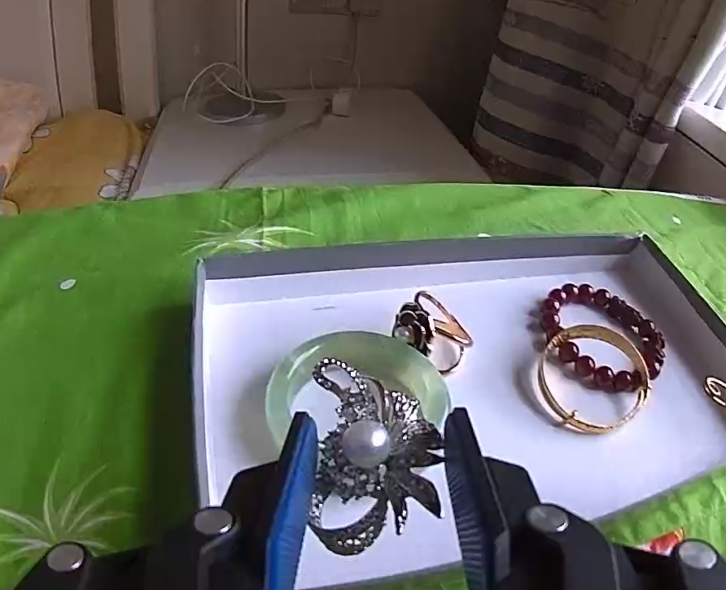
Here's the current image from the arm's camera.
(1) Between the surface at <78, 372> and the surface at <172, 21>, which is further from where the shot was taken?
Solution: surface at <172, 21>
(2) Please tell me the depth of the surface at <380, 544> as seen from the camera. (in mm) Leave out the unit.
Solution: 174
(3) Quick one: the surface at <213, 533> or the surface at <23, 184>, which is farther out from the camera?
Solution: surface at <23, 184>
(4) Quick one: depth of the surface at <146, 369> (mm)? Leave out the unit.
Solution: 225
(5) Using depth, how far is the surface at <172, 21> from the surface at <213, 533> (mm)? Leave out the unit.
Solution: 973
